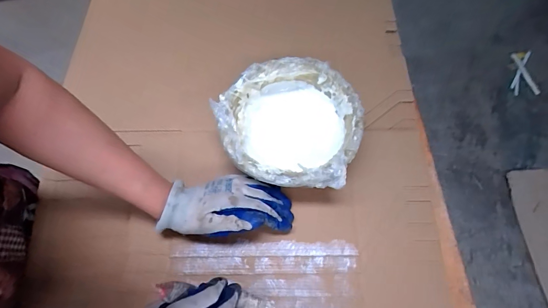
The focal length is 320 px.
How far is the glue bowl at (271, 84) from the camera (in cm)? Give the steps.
Edges: (211, 108), (363, 108)
True size ≈ 21.9 cm
Apparent size = 363 − 211 = 152 px
Distance = focal length × true size ÷ apparent size = 320 × 21.9 ÷ 152 = 46.1 cm
